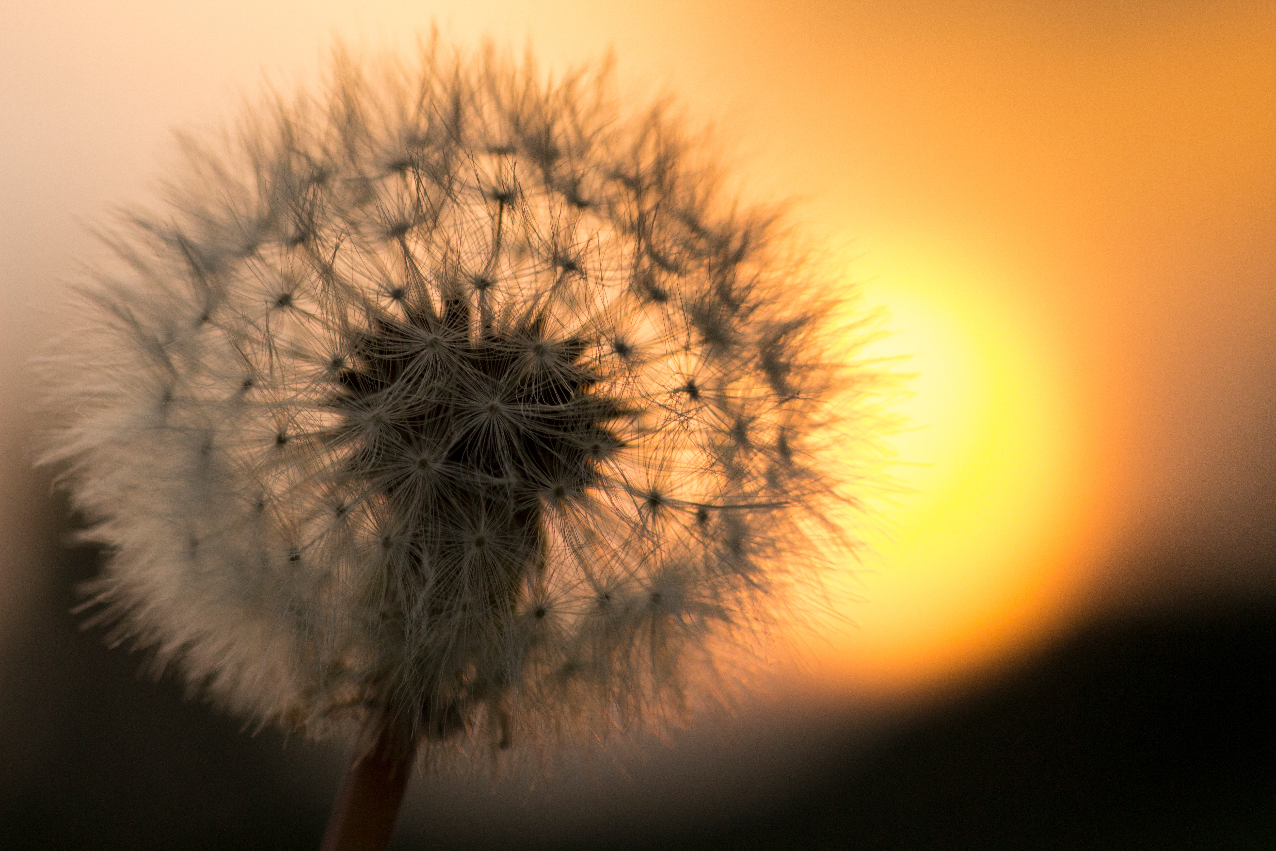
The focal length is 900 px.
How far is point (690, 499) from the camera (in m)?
0.05
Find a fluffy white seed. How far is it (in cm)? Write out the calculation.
Location: (447, 414)
Edges: (51, 394), (823, 433)
Apparent span = sqrt((823 - 51)^2 + (433 - 394)^2) = 773 px
Actual span: about 4.2 cm
Distance = focal length * actual span / apparent span = 900 * 4.2 / 773 = 4.9 cm
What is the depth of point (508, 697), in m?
0.05
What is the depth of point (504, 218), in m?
0.05
